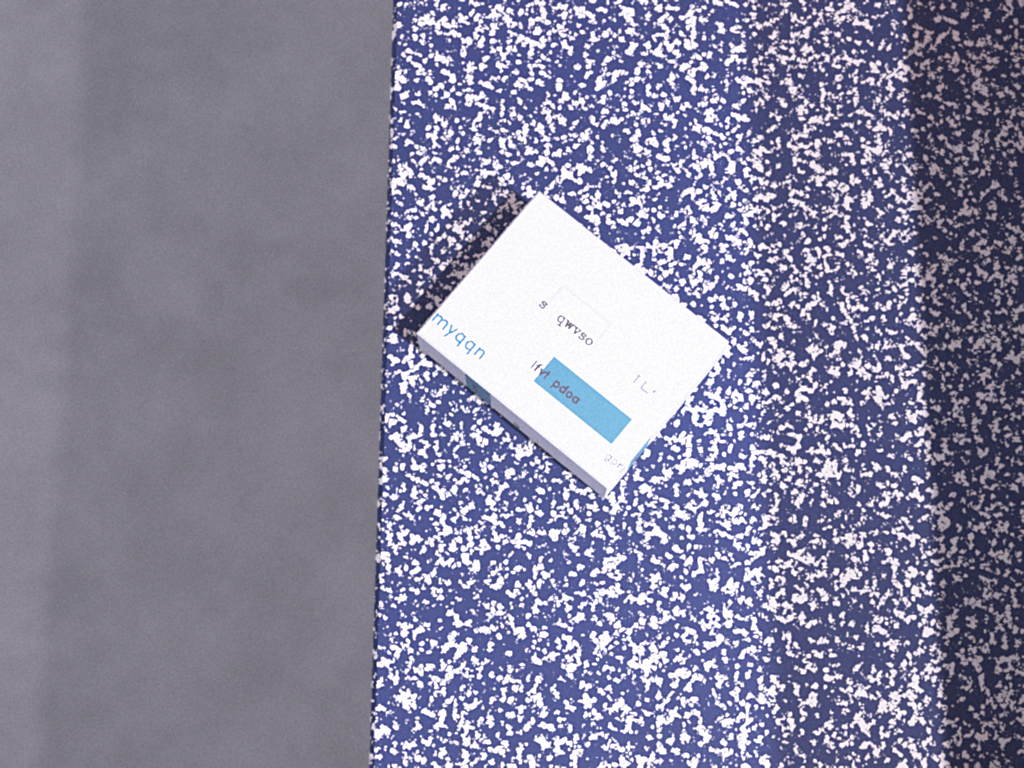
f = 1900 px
From the look of it, the box at [571, 343] is 67.9cm from the camera.
The camera is separated from point [611, 431] by 67.2cm.
Point [59, 734] is at a depth of 134.4cm.
distance from point [553, 328] to point [611, 431] is roughly 4.3cm
